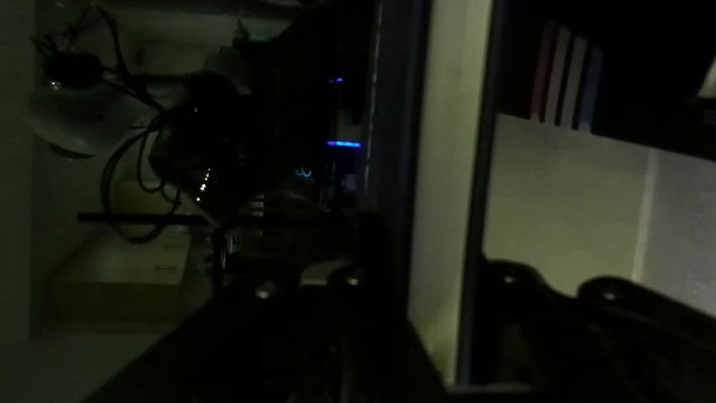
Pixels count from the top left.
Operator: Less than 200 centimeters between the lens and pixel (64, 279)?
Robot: nope
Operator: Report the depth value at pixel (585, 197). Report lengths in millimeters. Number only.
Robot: 267
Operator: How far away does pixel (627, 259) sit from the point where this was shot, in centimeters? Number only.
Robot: 24.0
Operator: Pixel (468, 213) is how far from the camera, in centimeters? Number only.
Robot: 13.1
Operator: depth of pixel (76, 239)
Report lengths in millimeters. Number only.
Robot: 4319
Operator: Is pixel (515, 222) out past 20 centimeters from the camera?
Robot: yep
